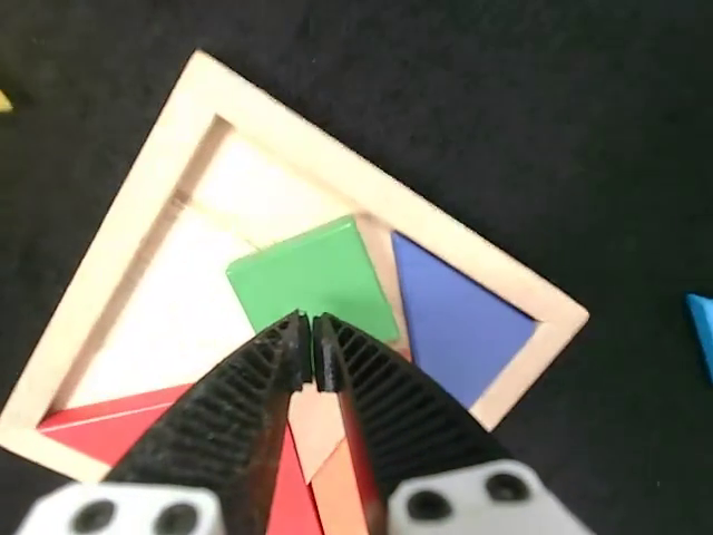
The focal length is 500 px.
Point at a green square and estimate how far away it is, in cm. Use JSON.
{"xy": [318, 272], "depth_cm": 13.2}
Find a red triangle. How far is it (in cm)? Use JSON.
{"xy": [100, 429], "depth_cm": 14.4}
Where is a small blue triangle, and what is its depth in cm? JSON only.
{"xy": [702, 305], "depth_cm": 14.2}
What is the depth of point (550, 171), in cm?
13.6
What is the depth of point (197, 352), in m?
0.146
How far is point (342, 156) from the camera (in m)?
0.126
